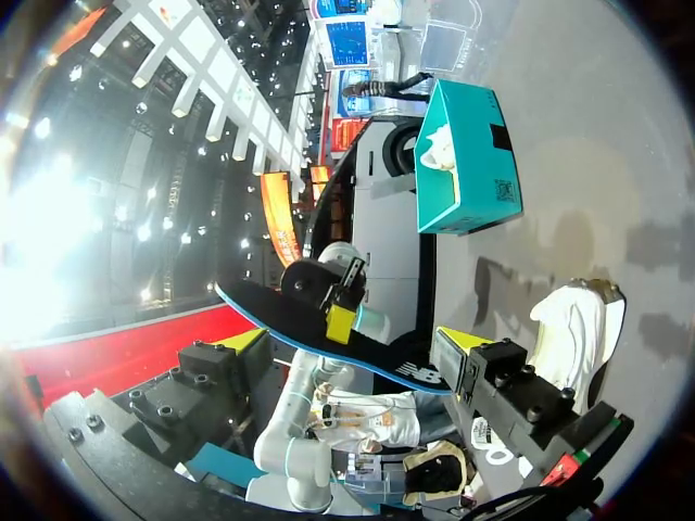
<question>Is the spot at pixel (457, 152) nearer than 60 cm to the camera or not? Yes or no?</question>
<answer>Yes</answer>
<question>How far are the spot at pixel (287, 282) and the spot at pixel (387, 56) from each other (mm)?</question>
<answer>6848 mm</answer>
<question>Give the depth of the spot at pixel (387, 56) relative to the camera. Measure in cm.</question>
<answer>453.6 cm</answer>
